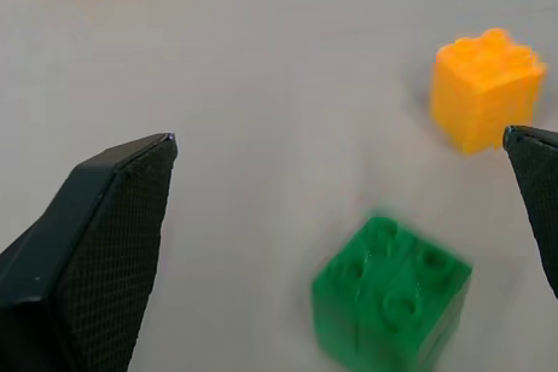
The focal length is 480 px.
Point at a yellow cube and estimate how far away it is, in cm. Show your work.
Location: (487, 77)
Opposite edges: (437, 122), (532, 50)
Apparent span = √((532 − 437)² + (122 − 50)²) = 119 px
Physical span ≈ 4.8 cm
Depth = focal length × physical span / apparent span = 480 × 4.8 / 119 = 19.4 cm
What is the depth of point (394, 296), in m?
0.12
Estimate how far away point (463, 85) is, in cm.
18.8
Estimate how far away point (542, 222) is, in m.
0.09
